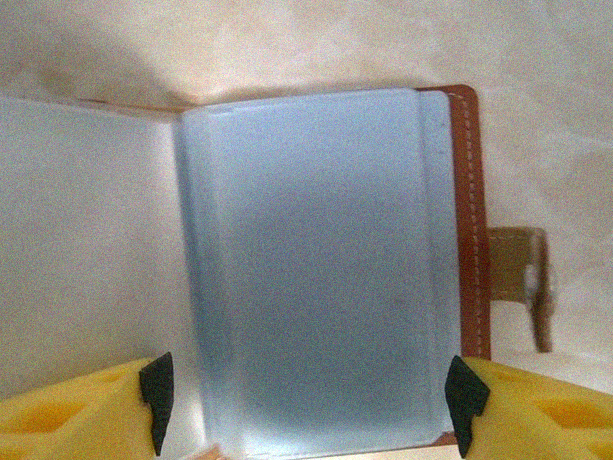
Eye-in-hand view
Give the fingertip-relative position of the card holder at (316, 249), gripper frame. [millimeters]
2 mm right; 23 mm up; 23 mm forward.
